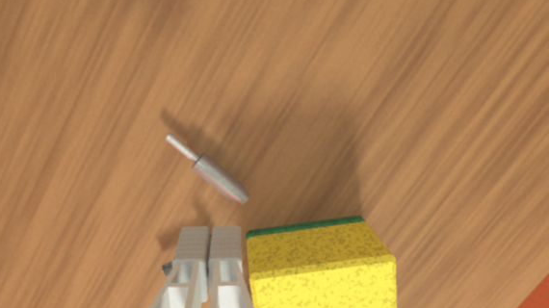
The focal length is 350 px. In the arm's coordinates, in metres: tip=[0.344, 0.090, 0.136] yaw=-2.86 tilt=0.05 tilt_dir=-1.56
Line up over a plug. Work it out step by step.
Plug: at (212, 172)
Where the gripper would land: (217, 190)
Offset right in the picture ≈ -0.001 m
Offset up in the picture ≈ 0.013 m
Picture right, in the arm's axes = (cos(yaw), sin(yaw)) = (cos(-2.86), sin(-2.86)) = (-0.961, -0.278)
Picture up, in the arm's axes = (-sin(yaw), cos(yaw)) = (0.278, -0.961)
Move = offset right · picture right + offset up · picture up = -0.001 · (-0.961, -0.278) + 0.013 · (0.278, -0.961) = (0.005, -0.012) m
New position = tip + move = (0.344, 0.090) + (0.005, -0.012) = (0.349, 0.078) m
Distance to move = √(0.005² + (-0.012)²) = 0.013 m
Lined up to begin with (within 0.02 m)? 0.013 < 0.02, so yes
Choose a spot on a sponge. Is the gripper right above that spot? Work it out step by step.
Sponge: at (326, 299)
Where the gripper would land: (217, 190)
Offset right in the picture ≈ 0.044 m
Offset up in the picture ≈ -0.034 m
Picture right, in the arm's axes = (cos(yaw), sin(yaw)) = (cos(-2.86), sin(-2.86)) = (-0.961, -0.278)
Picture up, in the arm's axes = (-sin(yaw), cos(yaw)) = (0.278, -0.961)
Move = offset right · picture right + offset up · picture up = 0.044 · (-0.961, -0.278) + (-0.034) · (0.278, -0.961) = (-0.052, 0.020) m
New position = tip + move = (0.344, 0.090) + (-0.052, 0.020) = (0.292, 0.110) m
Distance to move = √((-0.052)² + 0.020²) = 0.056 m
Lined up (within 0.02 m)? 0.056 ≥ 0.02, so no
